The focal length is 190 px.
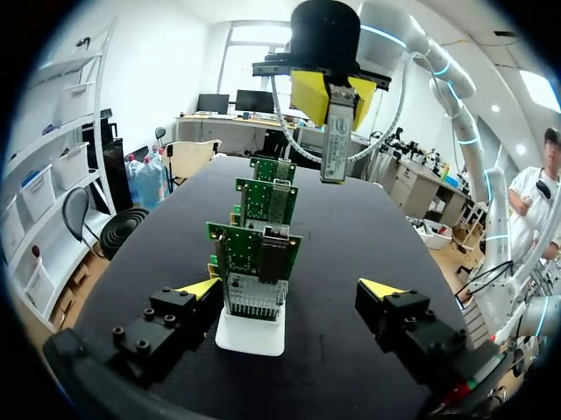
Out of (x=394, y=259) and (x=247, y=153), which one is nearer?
(x=394, y=259)

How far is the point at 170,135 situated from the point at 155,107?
57.4cm

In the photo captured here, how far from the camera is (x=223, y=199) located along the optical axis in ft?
1.379

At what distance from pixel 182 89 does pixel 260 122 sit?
4.727 ft

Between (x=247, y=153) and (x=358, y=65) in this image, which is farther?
(x=247, y=153)

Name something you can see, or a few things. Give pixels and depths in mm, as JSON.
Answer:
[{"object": "grey metal port", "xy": [277, 260], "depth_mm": 122}, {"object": "green circuit board", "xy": [253, 248], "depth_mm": 126}]

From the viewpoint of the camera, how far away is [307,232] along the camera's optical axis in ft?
1.228

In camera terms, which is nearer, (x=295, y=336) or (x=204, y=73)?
(x=295, y=336)

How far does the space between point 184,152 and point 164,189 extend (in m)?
0.603

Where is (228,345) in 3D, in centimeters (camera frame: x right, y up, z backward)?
(-6.8, -14.8, -16.1)

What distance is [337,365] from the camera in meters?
0.160

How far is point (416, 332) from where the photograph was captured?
1.74 inches

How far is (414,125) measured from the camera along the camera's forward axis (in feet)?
7.468

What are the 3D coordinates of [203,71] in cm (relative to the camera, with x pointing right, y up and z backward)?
(-148.1, 248.4, -222.5)

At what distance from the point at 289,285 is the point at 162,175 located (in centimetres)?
174.6

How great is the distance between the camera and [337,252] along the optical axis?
338mm

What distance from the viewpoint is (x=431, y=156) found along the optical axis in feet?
7.291

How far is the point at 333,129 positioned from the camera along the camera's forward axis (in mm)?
89
